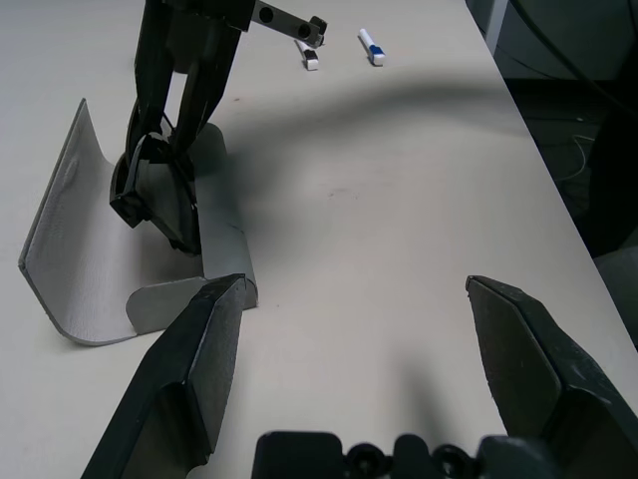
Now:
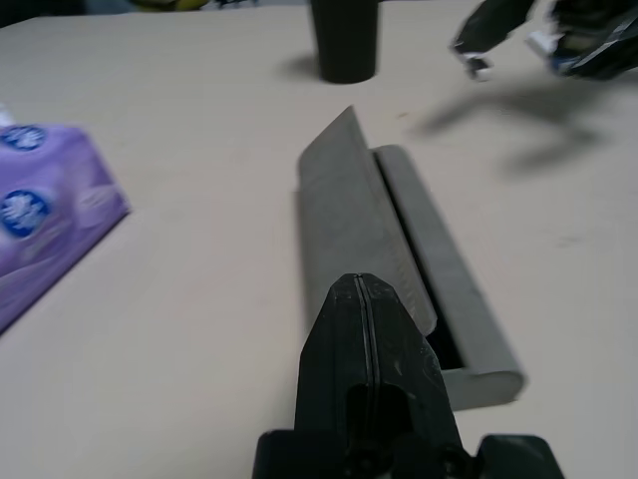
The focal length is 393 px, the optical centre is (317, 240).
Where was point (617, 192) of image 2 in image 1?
[384, 154]
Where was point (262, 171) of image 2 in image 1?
hidden
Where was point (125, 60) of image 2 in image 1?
out of view
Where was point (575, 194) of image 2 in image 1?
[354, 157]
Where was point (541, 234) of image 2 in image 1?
[318, 187]
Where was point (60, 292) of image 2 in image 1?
out of view
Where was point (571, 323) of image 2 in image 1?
[317, 248]
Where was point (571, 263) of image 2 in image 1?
[332, 207]
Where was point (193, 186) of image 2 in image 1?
[29, 165]
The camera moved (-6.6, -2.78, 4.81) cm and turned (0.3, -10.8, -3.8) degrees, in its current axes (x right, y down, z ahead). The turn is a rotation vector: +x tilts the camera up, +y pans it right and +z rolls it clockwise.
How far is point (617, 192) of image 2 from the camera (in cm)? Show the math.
Match in image 1: (384, 154)
Lens distortion: small
Without the rotation = (384, 154) rotated by (-0.3, 10.8, 3.8) degrees = (470, 159)
Shift in x = 470 - 617 = -147 px
Pixels from centre = 470 - 317 = 153 px
Depth = (focal length * move right - pixels from centre * move ahead) / shift = (393 * (-6.6) - 153 * 4.81) / (-147) = (-2593.8 - 735.93) / (-147) = -3329.73 / (-147) = 22.7 cm
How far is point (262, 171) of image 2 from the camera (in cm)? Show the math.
Match in image 1: hidden, so can't triangulate
Estimated depth: about 28.1 cm
